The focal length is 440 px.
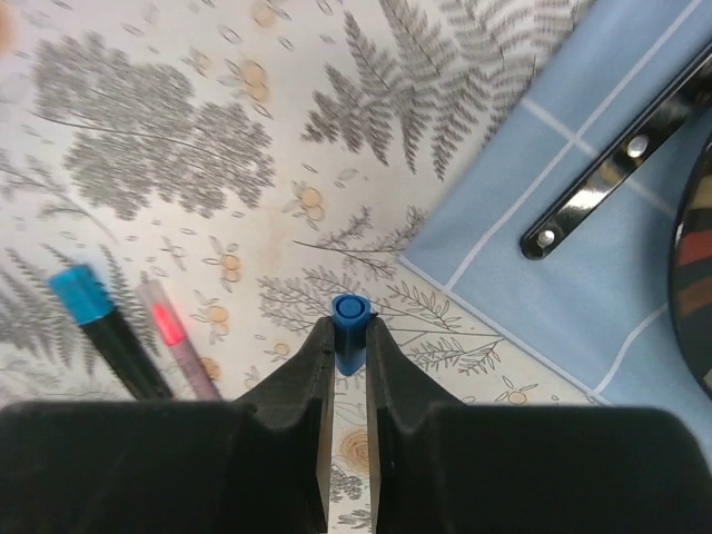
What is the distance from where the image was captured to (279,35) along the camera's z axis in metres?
0.183

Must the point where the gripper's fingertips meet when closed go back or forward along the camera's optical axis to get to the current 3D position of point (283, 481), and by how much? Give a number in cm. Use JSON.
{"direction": "back", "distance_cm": 9.3}

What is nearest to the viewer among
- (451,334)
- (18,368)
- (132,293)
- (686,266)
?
(686,266)

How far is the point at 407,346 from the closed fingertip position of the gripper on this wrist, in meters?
0.091

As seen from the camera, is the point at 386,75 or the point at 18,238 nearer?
the point at 386,75

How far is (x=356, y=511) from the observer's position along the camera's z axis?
298 mm

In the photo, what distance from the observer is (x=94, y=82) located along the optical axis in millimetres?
211

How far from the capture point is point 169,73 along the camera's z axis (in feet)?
0.659

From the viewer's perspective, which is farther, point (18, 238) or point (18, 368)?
point (18, 368)

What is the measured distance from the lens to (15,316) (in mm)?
296

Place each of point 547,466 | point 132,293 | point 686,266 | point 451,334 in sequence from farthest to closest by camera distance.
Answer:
point 132,293 → point 451,334 → point 686,266 → point 547,466

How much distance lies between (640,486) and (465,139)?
0.170 m

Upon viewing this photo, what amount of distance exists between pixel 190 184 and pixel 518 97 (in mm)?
159

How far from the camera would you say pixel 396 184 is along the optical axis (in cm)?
19.8

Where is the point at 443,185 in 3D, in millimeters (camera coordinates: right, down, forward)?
(38, -38, 193)

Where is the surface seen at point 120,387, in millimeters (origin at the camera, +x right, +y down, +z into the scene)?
(-163, 80, 301)

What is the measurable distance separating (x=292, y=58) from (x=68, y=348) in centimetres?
24.9

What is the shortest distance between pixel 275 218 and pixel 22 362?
0.241m

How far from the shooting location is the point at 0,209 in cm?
25.9

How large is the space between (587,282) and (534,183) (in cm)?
5.2

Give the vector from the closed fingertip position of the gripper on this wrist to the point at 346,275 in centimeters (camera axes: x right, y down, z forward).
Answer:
(-0.4, -1.7, 7.4)

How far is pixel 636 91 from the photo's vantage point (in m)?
0.157

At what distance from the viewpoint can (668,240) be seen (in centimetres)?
17.7

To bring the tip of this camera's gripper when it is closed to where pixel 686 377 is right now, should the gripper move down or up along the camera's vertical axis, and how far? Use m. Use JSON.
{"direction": "down", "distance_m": 0.029}

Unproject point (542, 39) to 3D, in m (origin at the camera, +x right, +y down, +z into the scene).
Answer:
(0.070, -0.087, 0.162)

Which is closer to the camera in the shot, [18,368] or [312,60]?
[312,60]

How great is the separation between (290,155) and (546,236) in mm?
119
